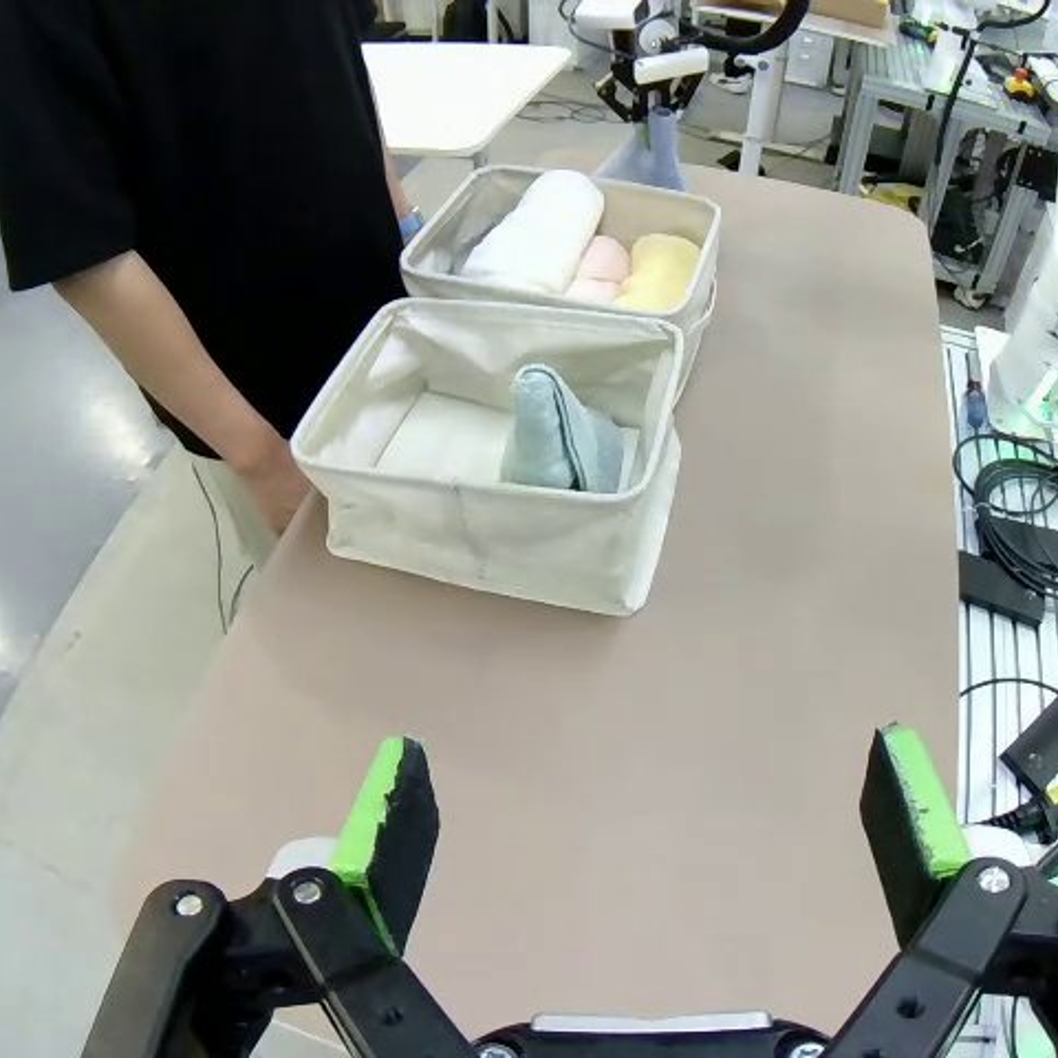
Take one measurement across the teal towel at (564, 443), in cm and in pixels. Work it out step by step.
True size ≈ 6.8 cm
Edges: (559, 487), (571, 391)
Size in pixels = sqrt((571 - 559)^2 + (487 - 391)^2) = 97 px
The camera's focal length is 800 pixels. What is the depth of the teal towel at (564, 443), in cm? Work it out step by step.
Depth = focal length * true size / size in pixels = 800 * 6.8 / 97 = 56.1 cm
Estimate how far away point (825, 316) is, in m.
0.91
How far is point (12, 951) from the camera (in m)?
1.07
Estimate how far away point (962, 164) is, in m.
2.48
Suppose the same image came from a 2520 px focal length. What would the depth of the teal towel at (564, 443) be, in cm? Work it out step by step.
Depth = focal length * true size / size in pixels = 2520 * 6.8 / 97 = 176.7 cm
